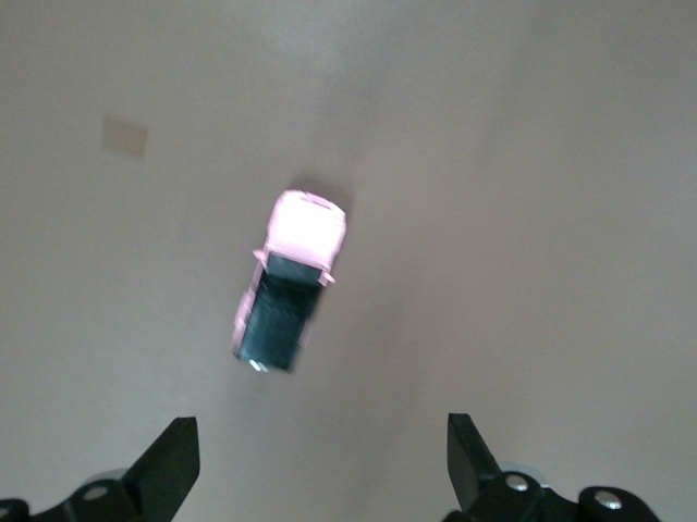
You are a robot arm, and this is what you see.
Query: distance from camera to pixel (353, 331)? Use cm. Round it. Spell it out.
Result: thirty-five centimetres
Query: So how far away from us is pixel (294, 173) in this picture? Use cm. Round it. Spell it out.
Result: thirty-one centimetres
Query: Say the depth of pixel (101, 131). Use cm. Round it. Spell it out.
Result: twenty-nine centimetres
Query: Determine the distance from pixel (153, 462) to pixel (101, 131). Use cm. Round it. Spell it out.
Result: twenty-five centimetres
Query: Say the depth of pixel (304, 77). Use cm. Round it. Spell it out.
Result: twenty-nine centimetres
